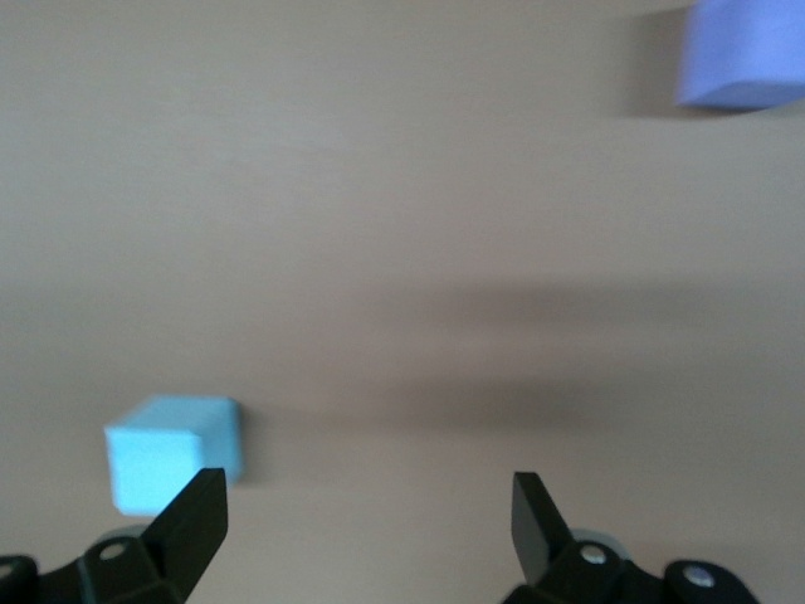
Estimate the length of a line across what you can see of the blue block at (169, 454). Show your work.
Actual size ≈ 9.0 cm
Edges: (109, 461), (242, 446)
Size in the image = sqrt((242 - 109)^2 + (461 - 446)^2) = 134 px
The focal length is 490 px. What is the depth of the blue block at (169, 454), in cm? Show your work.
Depth = focal length * actual size / size in the image = 490 * 9.0 / 134 = 32.9 cm
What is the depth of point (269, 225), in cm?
34.6
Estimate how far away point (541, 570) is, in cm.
11.4
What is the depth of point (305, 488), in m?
0.38
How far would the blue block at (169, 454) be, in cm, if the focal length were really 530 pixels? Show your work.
Depth = focal length * actual size / size in the image = 530 * 9.0 / 134 = 35.6 cm
